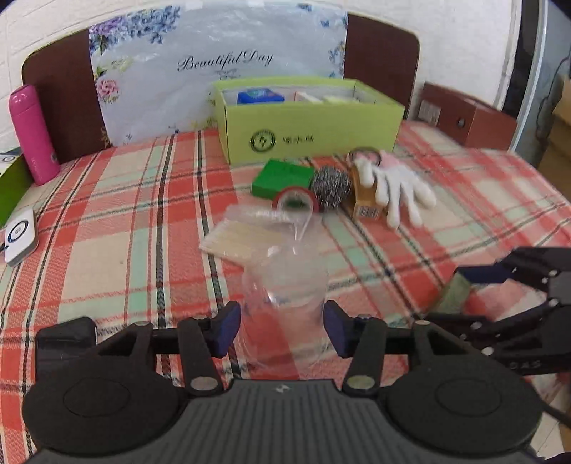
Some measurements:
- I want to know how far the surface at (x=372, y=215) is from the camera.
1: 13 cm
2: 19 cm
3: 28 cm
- 3: 28 cm
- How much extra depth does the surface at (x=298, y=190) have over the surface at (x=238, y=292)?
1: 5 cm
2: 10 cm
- 1: 5 cm
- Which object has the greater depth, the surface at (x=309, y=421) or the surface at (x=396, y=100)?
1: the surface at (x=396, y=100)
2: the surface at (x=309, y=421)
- 1: the surface at (x=396, y=100)
